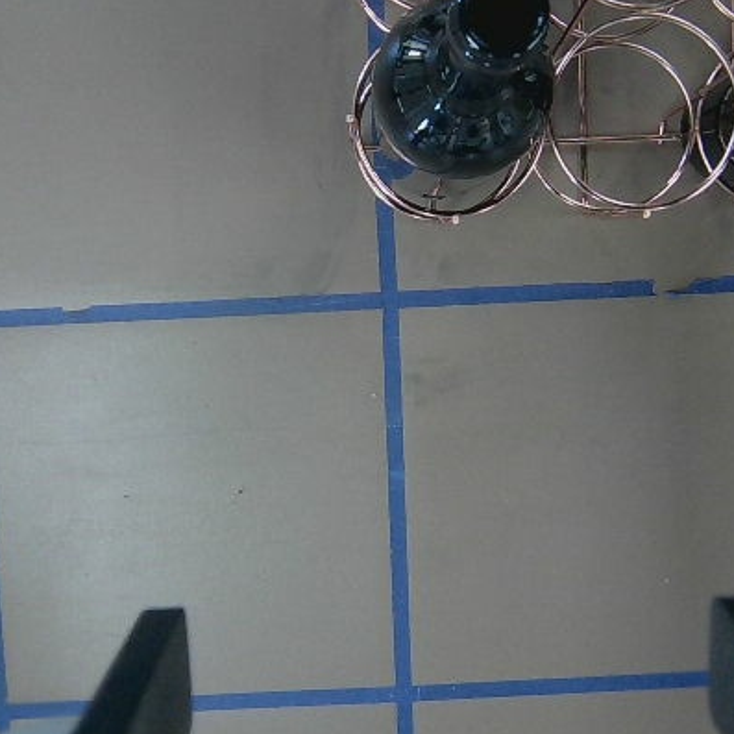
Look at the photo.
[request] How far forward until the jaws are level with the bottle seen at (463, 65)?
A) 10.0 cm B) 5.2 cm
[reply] A
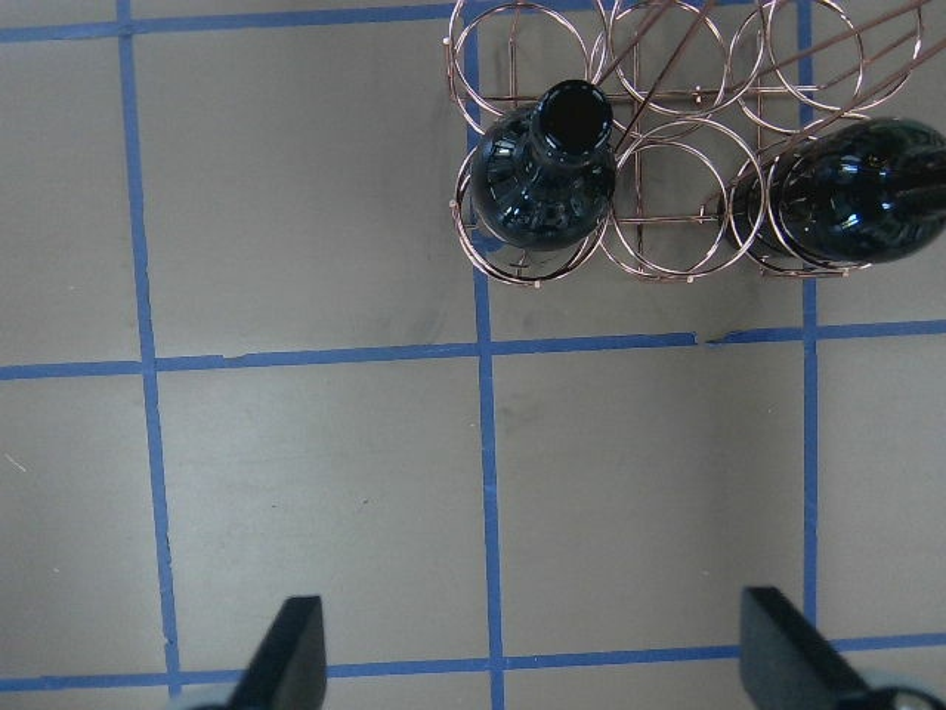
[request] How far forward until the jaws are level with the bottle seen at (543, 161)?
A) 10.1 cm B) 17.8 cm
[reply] A
